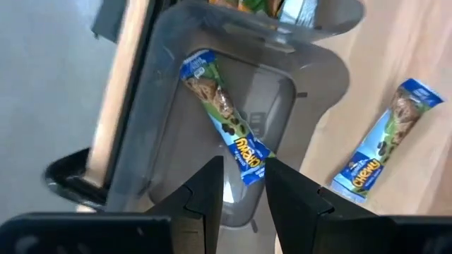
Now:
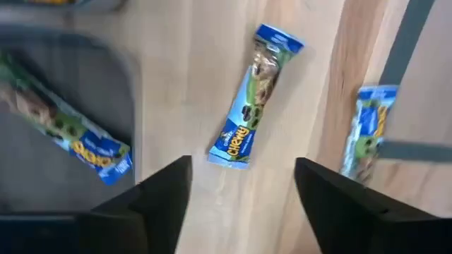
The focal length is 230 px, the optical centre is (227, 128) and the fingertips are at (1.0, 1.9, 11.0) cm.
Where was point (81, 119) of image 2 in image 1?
[246, 123]
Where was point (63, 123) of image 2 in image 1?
[239, 121]
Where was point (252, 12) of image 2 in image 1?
[395, 69]
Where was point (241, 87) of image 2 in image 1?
[373, 128]
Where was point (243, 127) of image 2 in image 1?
[376, 160]
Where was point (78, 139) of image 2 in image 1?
[244, 136]
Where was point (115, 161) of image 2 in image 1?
[260, 165]
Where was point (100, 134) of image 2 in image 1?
[256, 138]
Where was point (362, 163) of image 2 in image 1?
out of view
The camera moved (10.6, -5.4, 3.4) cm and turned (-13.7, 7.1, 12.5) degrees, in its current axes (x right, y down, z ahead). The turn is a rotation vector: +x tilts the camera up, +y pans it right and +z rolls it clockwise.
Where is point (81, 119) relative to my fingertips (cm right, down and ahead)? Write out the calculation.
In image 1: (246, 123)
Lens distortion: small
Without the rotation = (246, 123) rotated by (13.7, -7.1, -12.5) degrees = (210, 66)
Disparity in x = 210 - 81 = 129 px
Pixels from centre = 210 - 227 = -17 px
Depth = (focal length · move right - pixels from centre · move ahead) / disparity = (230 · 10.6 - (-17) · 3.4) / 129 = (2438 - (-57.8)) / 129 = 2495.8 / 129 = 19.3 cm
Right of the camera ≈ -12.4 cm
Down from the camera ≈ -0.8 cm
Offset = (right, down, depth) - fingertips = (-12.4, -0.8, 19.3) - (1.0, 1.9, 11.0) = (-13.4, -2.7, 8.3) cm
Is that point where the fingertips would close? no
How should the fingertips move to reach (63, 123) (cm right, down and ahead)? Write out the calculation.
In image 1: (239, 121)
Lens distortion: small
Without the rotation = (239, 121) rotated by (13.7, -7.1, -12.5) degrees = (202, 65)
Disparity in x = 202 - 63 = 139 px
Pixels from centre = 202 - 227 = -25 px
Depth = (focal length · move right - pixels from centre · move ahead) / disparity = (230 · 10.6 - (-25) · 3.4) / 139 = (2438 - (-85)) / 139 = 2523 / 139 = 18.2 cm
Right of the camera ≈ -13.2 cm
Down from the camera ≈ -0.5 cm
Offset = (right, down, depth) - fingertips = (-13.2, -0.5, 18.2) - (1.0, 1.9, 11.0) = (-14.2, -2.4, 7.2) cm
Is that point where the fingertips would close? no
